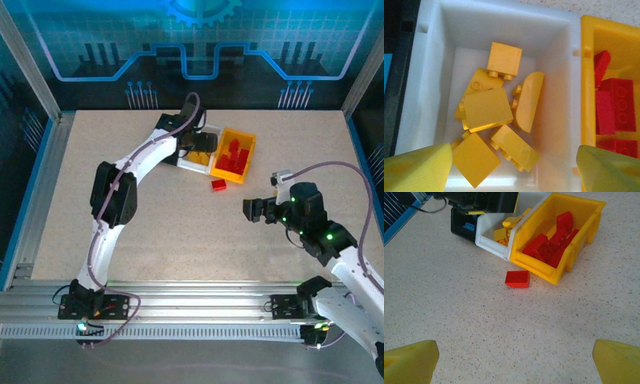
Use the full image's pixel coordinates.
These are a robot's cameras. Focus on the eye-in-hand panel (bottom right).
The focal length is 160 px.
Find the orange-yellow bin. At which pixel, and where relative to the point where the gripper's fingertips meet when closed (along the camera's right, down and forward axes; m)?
(560,274), offset (0.086, -0.063, 0.191)

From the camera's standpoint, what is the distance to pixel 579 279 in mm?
315

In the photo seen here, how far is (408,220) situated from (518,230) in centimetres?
58.7

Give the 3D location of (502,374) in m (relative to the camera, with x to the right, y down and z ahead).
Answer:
(-0.018, 0.145, 0.265)

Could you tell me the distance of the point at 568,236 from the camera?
1.191ft

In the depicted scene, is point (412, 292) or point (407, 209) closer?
point (412, 292)

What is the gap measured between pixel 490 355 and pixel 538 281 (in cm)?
17.5

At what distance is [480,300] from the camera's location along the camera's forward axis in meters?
0.35

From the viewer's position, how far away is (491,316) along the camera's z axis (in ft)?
1.07

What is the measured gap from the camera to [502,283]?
1.181 ft

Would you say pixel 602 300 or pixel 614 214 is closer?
pixel 602 300

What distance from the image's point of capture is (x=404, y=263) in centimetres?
50.3

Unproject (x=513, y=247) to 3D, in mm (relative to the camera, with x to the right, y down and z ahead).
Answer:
(3, -88, 329)

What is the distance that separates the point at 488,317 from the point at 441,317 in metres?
0.12

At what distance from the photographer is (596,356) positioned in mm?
90

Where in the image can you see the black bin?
(462, 227)

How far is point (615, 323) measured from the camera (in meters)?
0.26

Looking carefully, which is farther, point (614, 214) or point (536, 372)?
point (614, 214)

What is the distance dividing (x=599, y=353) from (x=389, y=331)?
0.46 metres
